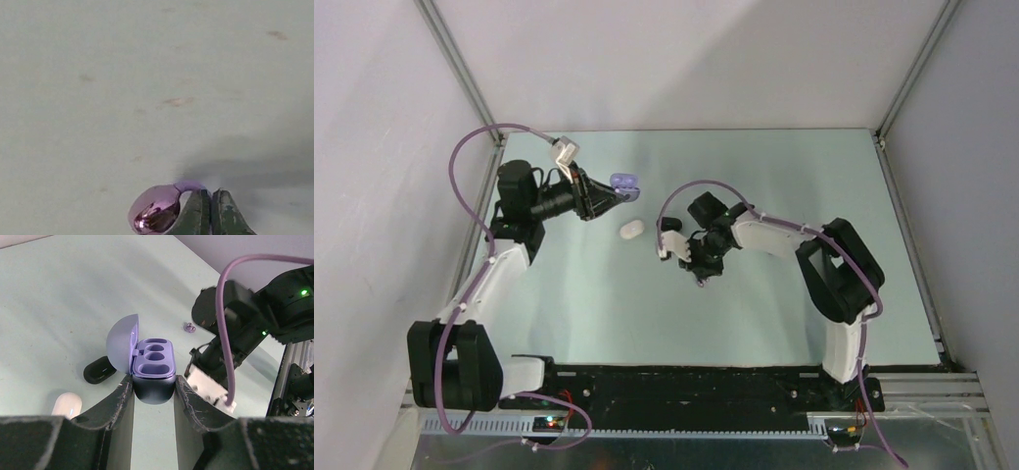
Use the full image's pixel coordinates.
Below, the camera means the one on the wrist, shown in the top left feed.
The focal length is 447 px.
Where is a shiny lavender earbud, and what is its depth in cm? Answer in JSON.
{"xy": [155, 211], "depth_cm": 14.5}
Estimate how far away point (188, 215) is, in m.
0.115
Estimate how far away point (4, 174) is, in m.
0.159
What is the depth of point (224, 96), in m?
0.145
